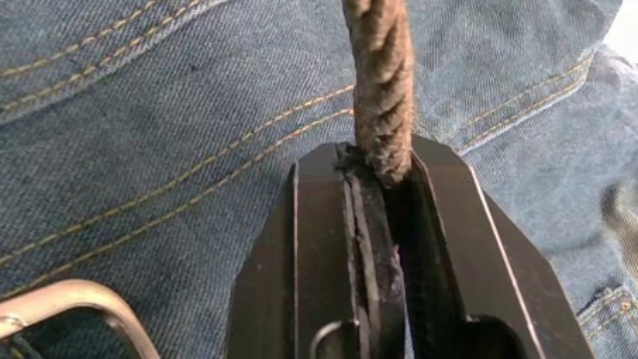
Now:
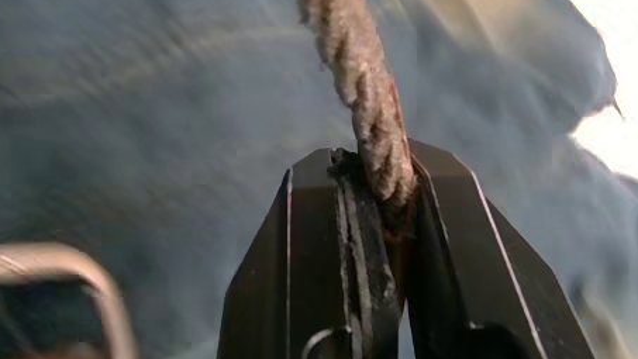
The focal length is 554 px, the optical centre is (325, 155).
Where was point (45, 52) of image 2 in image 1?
[26, 53]
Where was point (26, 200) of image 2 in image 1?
[38, 228]
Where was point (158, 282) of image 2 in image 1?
[193, 286]
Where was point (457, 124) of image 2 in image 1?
[478, 50]
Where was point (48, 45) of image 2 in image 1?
[28, 44]
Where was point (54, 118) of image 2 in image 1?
[51, 129]
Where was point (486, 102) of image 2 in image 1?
[506, 18]
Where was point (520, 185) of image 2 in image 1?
[548, 106]
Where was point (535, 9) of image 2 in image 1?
out of view
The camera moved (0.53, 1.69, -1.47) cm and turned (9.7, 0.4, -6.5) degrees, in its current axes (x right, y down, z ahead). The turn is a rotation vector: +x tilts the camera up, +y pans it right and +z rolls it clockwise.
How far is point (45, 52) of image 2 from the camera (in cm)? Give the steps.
In image 1: (26, 53)
Lens distortion: small
Without the rotation = (26, 53) rotated by (-9.7, -0.4, 6.5) degrees = (35, 115)
Shift in y = 115 - 52 = 63 px
Pixels from centre = 115 - 155 = -40 px
Depth = (focal length * move down - pixels from centre * move ahead) / shift = (554 * 1.69 - (-40) * (-1.47)) / 63 = (936.26 - 58.8) / 63 = 877.46 / 63 = 13.9 cm
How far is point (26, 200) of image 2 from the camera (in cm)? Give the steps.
In image 1: (38, 228)
Lens distortion: small
Without the rotation = (38, 228) rotated by (-9.7, -0.4, 6.5) degrees = (12, 292)
Shift in y = 292 - 200 = 92 px
Pixels from centre = 292 - 155 = 137 px
Depth = (focal length * move down - pixels from centre * move ahead) / shift = (554 * 1.69 - 137 * (-1.47)) / 92 = (936.26 - (-201.39)) / 92 = 1137.65 / 92 = 12.4 cm
